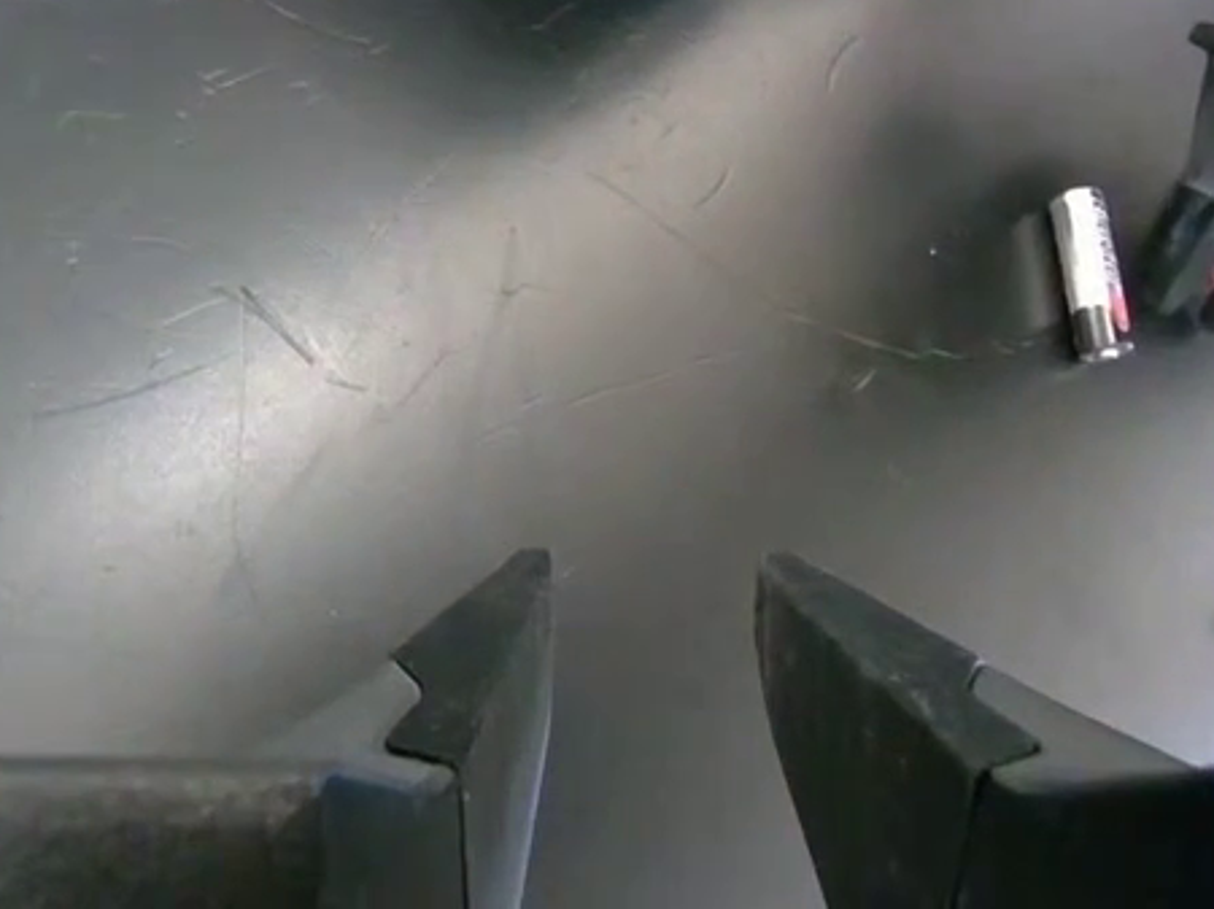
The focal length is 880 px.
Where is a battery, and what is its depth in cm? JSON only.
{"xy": [1088, 260], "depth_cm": 25.0}
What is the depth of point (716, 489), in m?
0.218
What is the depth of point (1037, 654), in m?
0.228
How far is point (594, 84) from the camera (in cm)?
23.6
